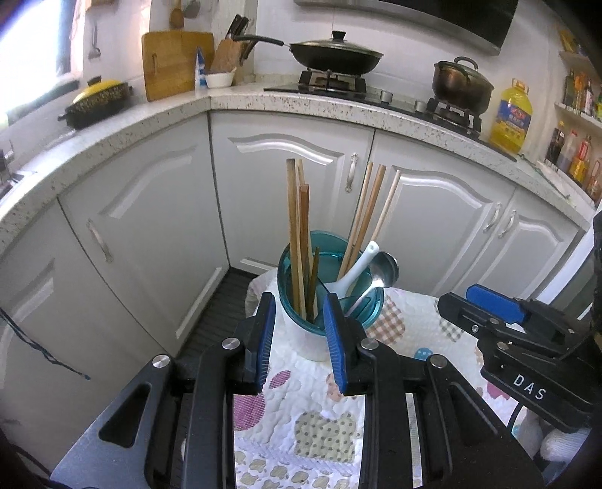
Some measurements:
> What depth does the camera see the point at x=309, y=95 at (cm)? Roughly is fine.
50 cm.
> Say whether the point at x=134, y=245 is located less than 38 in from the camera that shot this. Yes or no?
Yes.
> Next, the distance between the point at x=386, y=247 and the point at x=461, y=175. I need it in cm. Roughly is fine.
32 cm.
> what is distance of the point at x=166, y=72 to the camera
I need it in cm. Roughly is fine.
55 cm.
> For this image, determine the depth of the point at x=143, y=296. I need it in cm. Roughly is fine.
49 cm.
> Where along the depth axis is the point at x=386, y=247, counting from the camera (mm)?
687 mm.
